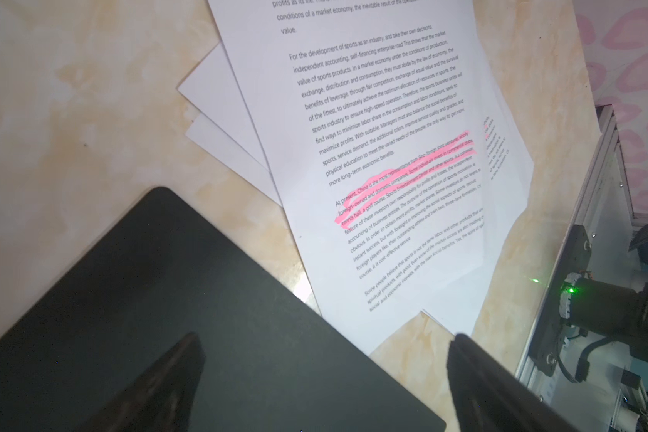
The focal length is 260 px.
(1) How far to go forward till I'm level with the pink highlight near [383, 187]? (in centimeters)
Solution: Around 10.6 centimeters forward.
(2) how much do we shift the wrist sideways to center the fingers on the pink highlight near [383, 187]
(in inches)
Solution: 1.7 inches right to line up with the pink highlight near [383, 187].
